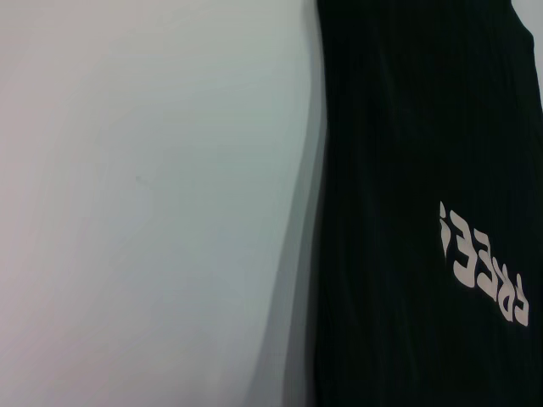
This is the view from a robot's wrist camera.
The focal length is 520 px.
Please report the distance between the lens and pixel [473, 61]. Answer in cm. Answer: 50.2
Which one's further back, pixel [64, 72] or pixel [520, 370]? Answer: pixel [520, 370]
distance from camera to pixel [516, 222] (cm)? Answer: 48.8
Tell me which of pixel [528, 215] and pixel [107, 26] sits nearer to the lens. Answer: pixel [107, 26]
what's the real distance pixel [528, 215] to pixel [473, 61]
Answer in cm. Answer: 16.4
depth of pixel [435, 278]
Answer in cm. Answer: 32.4
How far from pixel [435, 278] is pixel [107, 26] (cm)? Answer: 24.1
